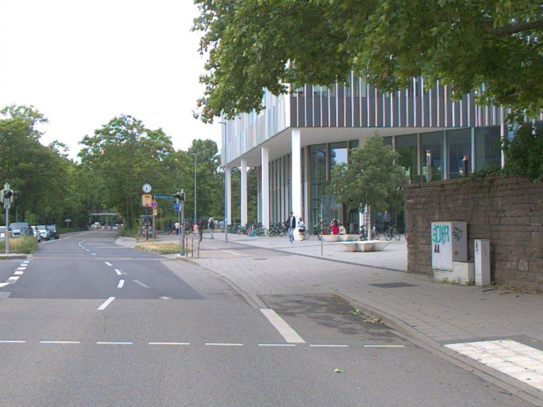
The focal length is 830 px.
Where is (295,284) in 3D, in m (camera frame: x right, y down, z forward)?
(0.59, 1.93, 20.96)

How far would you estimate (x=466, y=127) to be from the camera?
6584cm

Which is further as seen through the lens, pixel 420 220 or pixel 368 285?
pixel 420 220

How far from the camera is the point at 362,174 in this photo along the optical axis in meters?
47.7

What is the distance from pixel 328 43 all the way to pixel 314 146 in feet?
205

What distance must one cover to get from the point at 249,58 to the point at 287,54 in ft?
9.17

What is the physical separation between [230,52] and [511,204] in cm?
661

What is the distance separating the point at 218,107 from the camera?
18210 millimetres

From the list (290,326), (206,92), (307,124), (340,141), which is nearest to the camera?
(290,326)

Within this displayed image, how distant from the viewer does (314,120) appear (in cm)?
6316

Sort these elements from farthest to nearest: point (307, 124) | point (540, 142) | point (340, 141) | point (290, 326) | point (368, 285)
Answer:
point (340, 141)
point (307, 124)
point (368, 285)
point (540, 142)
point (290, 326)

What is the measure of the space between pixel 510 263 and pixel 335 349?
8532 millimetres

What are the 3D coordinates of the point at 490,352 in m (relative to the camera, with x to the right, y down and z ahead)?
(2.63, 1.71, 10.29)

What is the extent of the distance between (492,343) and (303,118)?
5270cm

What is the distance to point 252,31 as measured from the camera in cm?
1712

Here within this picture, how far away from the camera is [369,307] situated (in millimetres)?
15115

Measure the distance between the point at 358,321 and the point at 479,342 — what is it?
125 inches

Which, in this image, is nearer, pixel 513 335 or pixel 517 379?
pixel 517 379

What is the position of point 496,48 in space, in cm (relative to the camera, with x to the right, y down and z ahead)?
(507, -334, 1937)

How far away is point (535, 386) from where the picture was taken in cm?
824

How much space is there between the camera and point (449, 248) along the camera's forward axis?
19.7m

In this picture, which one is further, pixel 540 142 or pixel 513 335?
pixel 540 142

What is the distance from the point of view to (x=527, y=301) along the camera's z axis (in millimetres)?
14912
